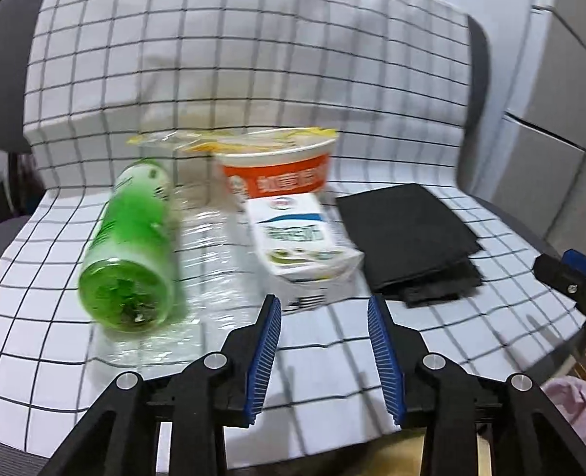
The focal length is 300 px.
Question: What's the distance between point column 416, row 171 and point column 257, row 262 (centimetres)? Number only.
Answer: 37.0

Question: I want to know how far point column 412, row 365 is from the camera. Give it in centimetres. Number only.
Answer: 7.6

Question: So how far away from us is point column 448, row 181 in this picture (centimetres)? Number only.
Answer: 48.6

